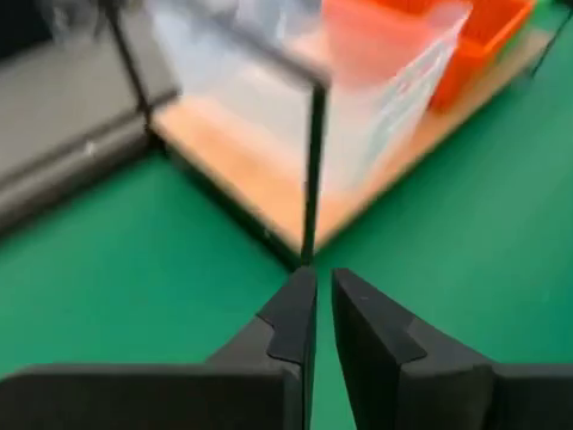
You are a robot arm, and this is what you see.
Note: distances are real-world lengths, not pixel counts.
spatial distance the point at 419,62 to the point at 276,303 = 8.0 in
the point at 171,326 depth (from camera) = 11.3 in
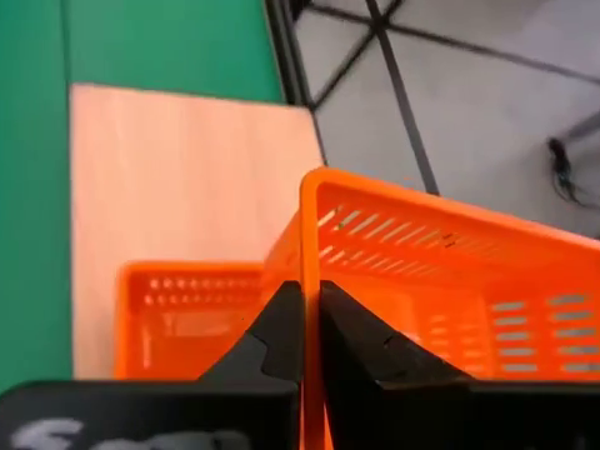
spatial distance the point at 454,139 to the point at 595,145 = 45.3 in
the point at 440,44 depth (from camera) = 90.2 in
